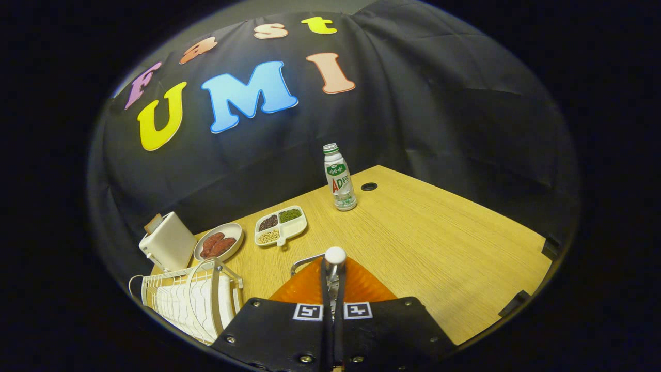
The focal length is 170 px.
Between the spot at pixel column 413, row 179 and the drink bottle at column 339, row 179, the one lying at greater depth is the spot at pixel column 413, row 179.
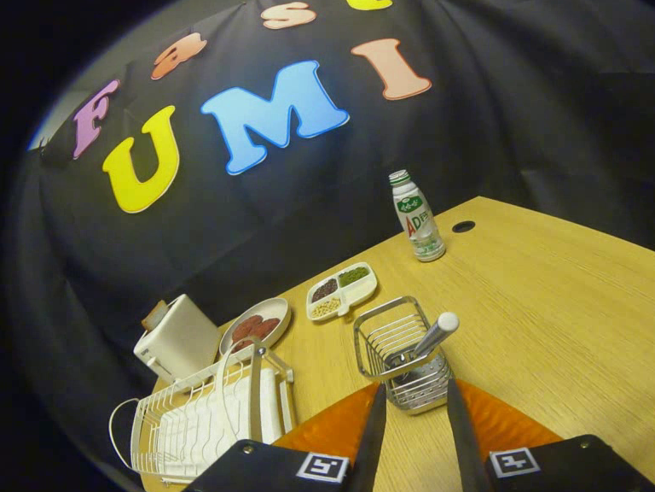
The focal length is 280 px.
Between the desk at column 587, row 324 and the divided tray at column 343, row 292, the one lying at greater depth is the divided tray.
